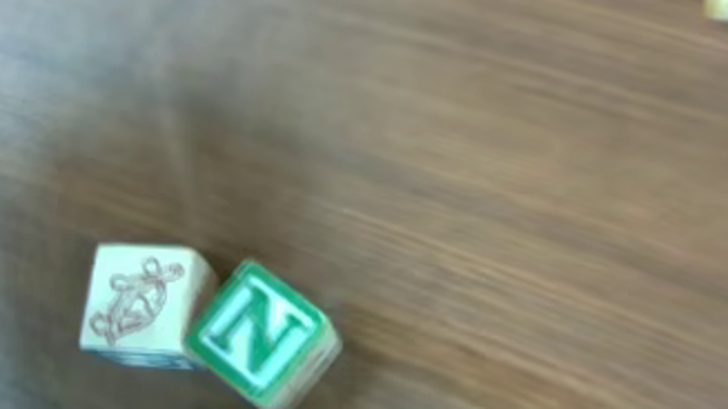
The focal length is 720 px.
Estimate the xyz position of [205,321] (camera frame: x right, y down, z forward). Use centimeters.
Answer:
(-4.3, 3.2, 19.5)

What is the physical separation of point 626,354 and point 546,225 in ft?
0.149

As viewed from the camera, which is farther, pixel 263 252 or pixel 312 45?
pixel 312 45

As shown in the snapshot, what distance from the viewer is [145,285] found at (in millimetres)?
200

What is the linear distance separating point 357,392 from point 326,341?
2.5 centimetres

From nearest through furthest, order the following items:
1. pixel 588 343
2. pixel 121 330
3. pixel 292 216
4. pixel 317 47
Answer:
1. pixel 121 330
2. pixel 588 343
3. pixel 292 216
4. pixel 317 47

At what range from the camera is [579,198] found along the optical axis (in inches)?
9.16

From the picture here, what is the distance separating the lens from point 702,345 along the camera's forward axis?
0.214m

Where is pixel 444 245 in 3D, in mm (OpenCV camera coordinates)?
(25, 13, 230)

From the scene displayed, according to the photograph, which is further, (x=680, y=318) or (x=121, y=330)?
(x=680, y=318)

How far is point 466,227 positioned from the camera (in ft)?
0.760

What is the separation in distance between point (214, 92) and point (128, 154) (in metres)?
0.037

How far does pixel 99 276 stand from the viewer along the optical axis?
0.202 m

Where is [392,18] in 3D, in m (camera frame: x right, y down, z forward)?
(0.010, -0.066, 0.261)

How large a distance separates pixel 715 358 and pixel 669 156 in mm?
65

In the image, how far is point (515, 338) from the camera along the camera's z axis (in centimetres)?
21.8

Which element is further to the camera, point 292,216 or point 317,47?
point 317,47

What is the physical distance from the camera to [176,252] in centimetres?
20.3

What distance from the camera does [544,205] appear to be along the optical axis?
23.3 cm

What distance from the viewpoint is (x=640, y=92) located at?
0.244m

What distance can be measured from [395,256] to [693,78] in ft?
0.381

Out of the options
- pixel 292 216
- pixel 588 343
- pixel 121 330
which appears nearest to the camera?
pixel 121 330

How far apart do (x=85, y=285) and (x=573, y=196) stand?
0.527 ft
